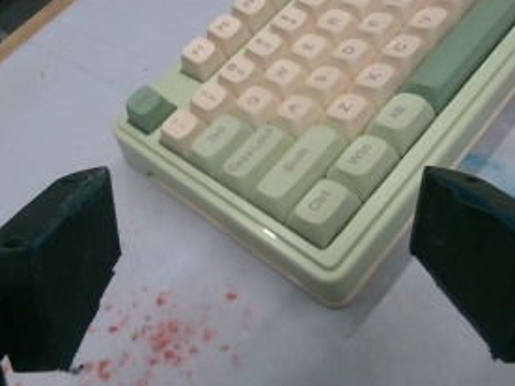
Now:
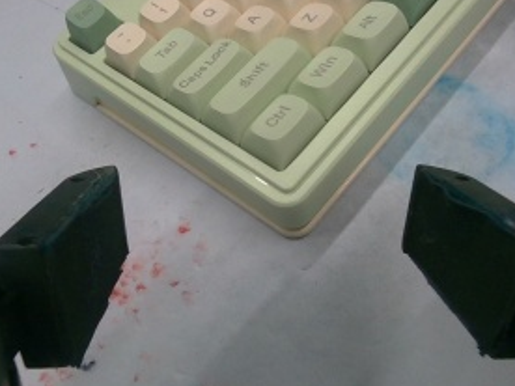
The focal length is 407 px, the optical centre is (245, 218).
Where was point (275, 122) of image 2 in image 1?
[317, 206]
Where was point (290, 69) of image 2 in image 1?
[328, 156]
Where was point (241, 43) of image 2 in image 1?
[283, 130]
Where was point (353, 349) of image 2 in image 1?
out of view
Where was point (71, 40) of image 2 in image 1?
[129, 121]
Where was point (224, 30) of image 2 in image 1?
[267, 117]
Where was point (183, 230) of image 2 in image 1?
[231, 296]
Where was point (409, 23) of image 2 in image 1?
[435, 111]
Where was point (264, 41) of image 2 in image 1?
[304, 128]
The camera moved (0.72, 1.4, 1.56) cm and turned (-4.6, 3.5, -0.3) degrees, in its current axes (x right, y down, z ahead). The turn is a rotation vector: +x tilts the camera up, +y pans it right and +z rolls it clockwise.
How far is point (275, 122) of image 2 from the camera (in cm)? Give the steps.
Same point in image 1: (317, 206)
Lens distortion: small
With the camera's turn undone = (317, 206) rotated by (4.6, -3.5, 0.3) degrees = (292, 174)
Parallax in y = 174 - 122 = 52 px
Pixels from centre = 174 - 218 = -44 px
Depth = (focal length · move down - pixels from centre · move ahead) / parallax = (407 · 1.4 - (-44) · 1.56) / 52 = (569.8 - (-68.64)) / 52 = 638.44 / 52 = 12.3 cm
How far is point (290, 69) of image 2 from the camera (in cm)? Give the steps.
Same point in image 1: (328, 156)
Lens distortion: small
With the camera's turn undone = (328, 156) rotated by (4.6, -3.5, 0.3) degrees = (304, 123)
Parallax in y = 123 - 69 = 54 px
Pixels from centre = 123 - 218 = -95 px
Depth = (focal length · move down - pixels from centre · move ahead) / parallax = (407 · 1.4 - (-95) · 1.56) / 54 = (569.8 - (-148.2)) / 54 = 718 / 54 = 13.3 cm
